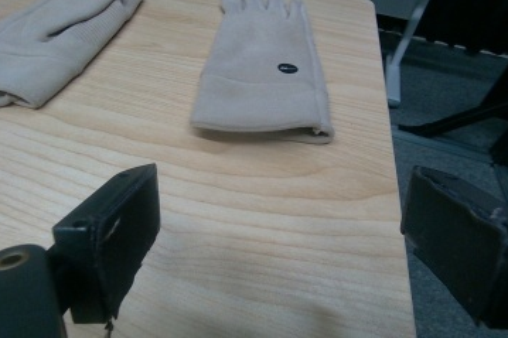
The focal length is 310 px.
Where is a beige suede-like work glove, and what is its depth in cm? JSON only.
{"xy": [262, 89], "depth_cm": 20.0}
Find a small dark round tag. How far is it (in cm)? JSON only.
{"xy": [286, 68], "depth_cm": 22.2}
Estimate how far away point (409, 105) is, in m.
1.376
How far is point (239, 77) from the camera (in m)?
0.209
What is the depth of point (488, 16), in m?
1.696
